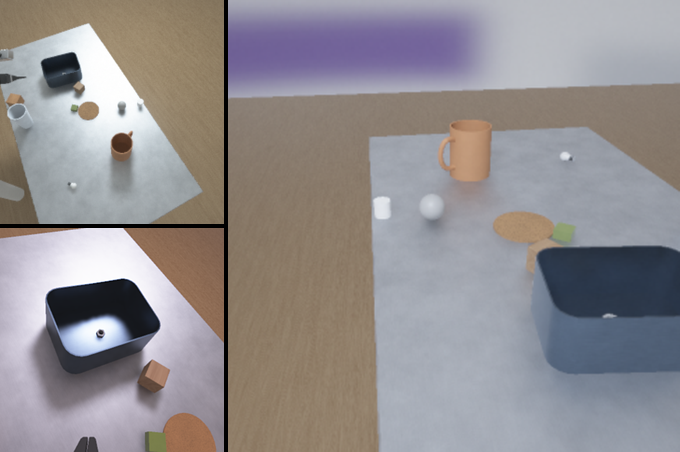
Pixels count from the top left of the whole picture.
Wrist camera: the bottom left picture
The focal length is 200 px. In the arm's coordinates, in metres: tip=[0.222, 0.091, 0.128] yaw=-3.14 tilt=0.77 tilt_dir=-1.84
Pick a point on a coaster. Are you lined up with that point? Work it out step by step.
Coaster: at (188, 434)
Where the gripper would land, going straight down: (62, 449)
Gap right in the image ≈ 0.208 m
Gap up in the image ≈ 0.025 m
Image right, in the arm's axes = (cos(yaw), sin(yaw)) = (cos(-3.14), sin(-3.14)) = (-1.000, -0.002)
Image up, in the arm's axes = (-sin(yaw), cos(yaw)) = (0.002, -1.000)
Move = gap right × image right + gap up × image up = 0.208 × (-1.000, -0.002) + 0.025 × (0.002, -1.000) = (-0.208, -0.025) m
Goal = tip + move = (0.222, 0.091) + (-0.208, -0.025) = (0.014, 0.066) m
Distance to move = √((-0.208)² + (-0.025)²) = 0.209 m
Lined up (within 0.02 m)? 0.209 ≥ 0.02, so no
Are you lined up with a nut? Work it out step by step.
Nut: at (102, 332)
Where the gripper would land, going straight down: (62, 449)
Gap right in the image ≈ 0.051 m
Gap up in the image ≈ 0.205 m
Image right, in the arm's axes = (cos(yaw), sin(yaw)) = (cos(-3.14), sin(-3.14)) = (-1.000, -0.002)
Image up, in the arm's axes = (-sin(yaw), cos(yaw)) = (0.002, -1.000)
Move = gap right × image right + gap up × image up = 0.051 × (-1.000, -0.002) + 0.205 × (0.002, -1.000) = (-0.051, -0.205) m
Goal = tip + move = (0.222, 0.091) + (-0.051, -0.205) = (0.171, -0.114) m
Distance to move = √((-0.051)² + (-0.205)²) = 0.211 m
Lined up (within 0.02 m)? 0.211 ≥ 0.02, so no
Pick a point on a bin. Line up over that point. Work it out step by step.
Bin: at (95, 313)
Where the gripper would land, going straight down: (62, 449)
Gap right in the image ≈ 0.035 m
Gap up in the image ≈ 0.252 m
Image right, in the arm's axes = (cos(yaw), sin(yaw)) = (cos(-3.14), sin(-3.14)) = (-1.000, -0.002)
Image up, in the arm's axes = (-sin(yaw), cos(yaw)) = (0.002, -1.000)
Move = gap right × image right + gap up × image up = 0.035 × (-1.000, -0.002) + 0.252 × (0.002, -1.000) = (-0.034, -0.252) m
Goal = tip + move = (0.222, 0.091) + (-0.034, -0.252) = (0.188, -0.161) m
Distance to move = √((-0.034)² + (-0.252)²) = 0.254 m
Lined up before the move (within 0.02 m)? 0.254 ≥ 0.02, so no
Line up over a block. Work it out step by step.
Block: at (155, 442)
Where the gripper would land, going straight down: (62, 449)
Gap right in the image ≈ 0.139 m
Gap up in the image ≈ 0.011 m
Image right, in the arm's axes = (cos(yaw), sin(yaw)) = (cos(-3.14), sin(-3.14)) = (-1.000, -0.002)
Image up, in the arm's axes = (-sin(yaw), cos(yaw)) = (0.002, -1.000)
Move = gap right × image right + gap up × image up = 0.139 × (-1.000, -0.002) + 0.011 × (0.002, -1.000) = (-0.139, -0.011) m
Goal = tip + move = (0.222, 0.091) + (-0.139, -0.011) = (0.083, 0.080) m
Distance to move = √((-0.139)² + (-0.011)²) = 0.139 m
Lined up before the move (within 0.02 m)? 0.139 ≥ 0.02, so no
